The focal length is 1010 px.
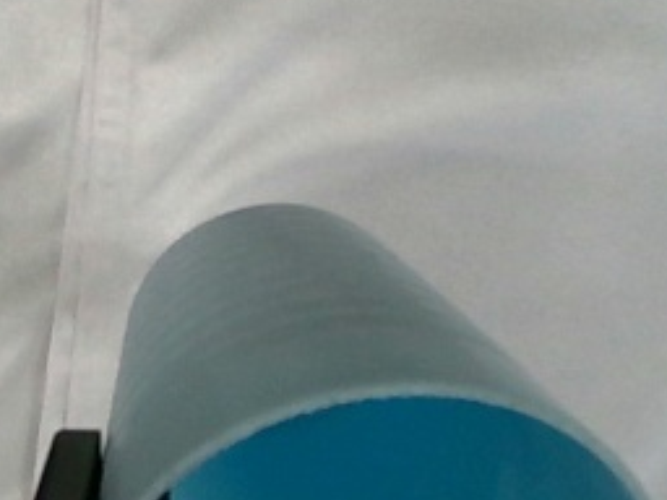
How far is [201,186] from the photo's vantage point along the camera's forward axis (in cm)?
28.4

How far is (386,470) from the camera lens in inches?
8.17

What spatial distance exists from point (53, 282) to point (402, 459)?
122 mm

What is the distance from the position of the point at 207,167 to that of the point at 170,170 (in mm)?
10

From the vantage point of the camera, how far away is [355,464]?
0.211 m

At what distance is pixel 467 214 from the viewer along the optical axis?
1.009 ft

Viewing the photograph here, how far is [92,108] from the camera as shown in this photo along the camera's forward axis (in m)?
0.269

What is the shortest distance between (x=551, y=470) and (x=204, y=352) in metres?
0.064

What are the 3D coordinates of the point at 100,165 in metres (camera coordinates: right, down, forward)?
(-0.065, -0.023, 0.275)

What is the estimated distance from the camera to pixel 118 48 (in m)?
0.266

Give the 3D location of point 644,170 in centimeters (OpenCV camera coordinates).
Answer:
(9.1, -2.5, 31.7)

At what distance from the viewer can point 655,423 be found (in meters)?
0.345

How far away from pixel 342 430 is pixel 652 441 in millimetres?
166

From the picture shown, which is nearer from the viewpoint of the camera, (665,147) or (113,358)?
(113,358)

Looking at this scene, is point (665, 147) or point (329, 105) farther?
point (665, 147)

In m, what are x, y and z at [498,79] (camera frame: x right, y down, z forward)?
(0.046, -0.049, 0.297)

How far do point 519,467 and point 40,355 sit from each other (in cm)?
15.3

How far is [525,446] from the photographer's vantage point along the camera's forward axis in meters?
0.186

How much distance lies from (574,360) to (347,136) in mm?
103

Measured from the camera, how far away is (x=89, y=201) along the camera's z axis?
10.90 inches
